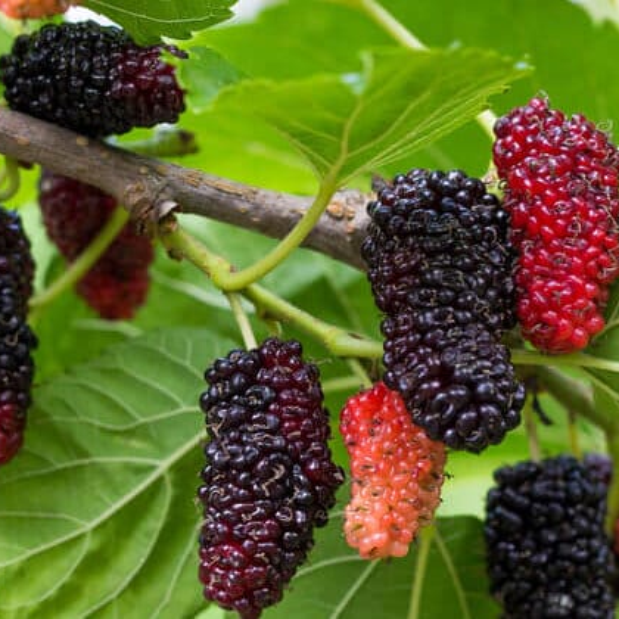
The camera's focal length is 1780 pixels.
[request] wondering how long the dark purple mulberry at (447,305) is
Give it in millimeters.
[reply] 28mm
[request] How broad is the dark purple mulberry at (447,305)? Give it in millimeters.
[reply] 13mm
[request] Range to the green leaf at (373,106)?
(A) 329mm
(B) 173mm
[reply] (B) 173mm
[request] What's the z-distance of the dark purple mulberry at (447,305) from the camera?
(A) 25mm
(B) 177mm
(C) 92mm
(D) 48mm
[reply] (B) 177mm
